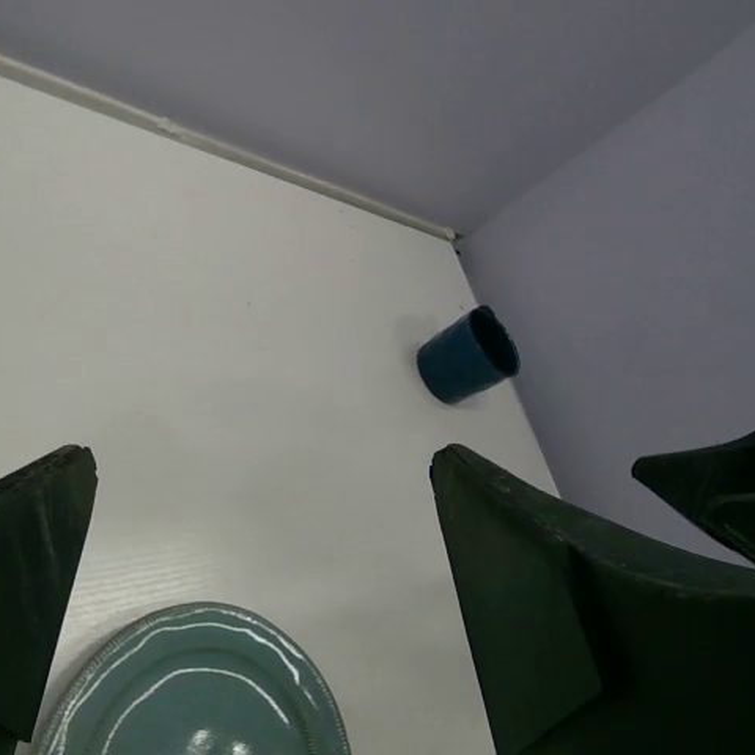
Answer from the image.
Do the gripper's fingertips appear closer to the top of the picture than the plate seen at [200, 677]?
yes
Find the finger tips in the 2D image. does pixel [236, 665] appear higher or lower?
lower
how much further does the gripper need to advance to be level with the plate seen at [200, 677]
approximately 2.0 cm
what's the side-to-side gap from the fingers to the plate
4.9 cm left
